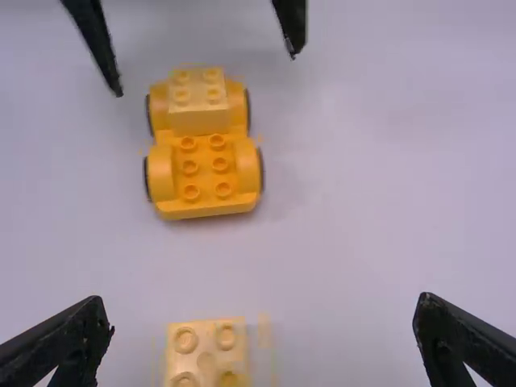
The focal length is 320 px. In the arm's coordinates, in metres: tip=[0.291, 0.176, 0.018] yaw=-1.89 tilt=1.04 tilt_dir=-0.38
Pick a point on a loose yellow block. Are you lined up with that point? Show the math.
Loose yellow block: pixel (205, 358)
Spot straight below the gripper: (250, 344)
Offset right in the picture ≈ -0.018 m
Offset up in the picture ≈ -0.008 m
Picture right, in the arm's axes = (cos(yaw), sin(yaw)) = (cos(-1.89), sin(-1.89)) = (-0.314, -0.949)
Picture up, in the arm's axes = (-sin(yaw), cos(yaw)) = (0.949, -0.314)
Move = offset right × picture right + offset up × picture up = -0.018 × (-0.314, -0.949) + (-0.008) × (0.949, -0.314) = (-0.002, 0.020) m
Target = tip + move = (0.291, 0.176) + (-0.002, 0.020) = (0.289, 0.196) m
Length of the move = √((-0.002)² + 0.020²) = 0.02010 m
Lined up (within 0.02 m)? 0.02010 ≥ 0.02, so no
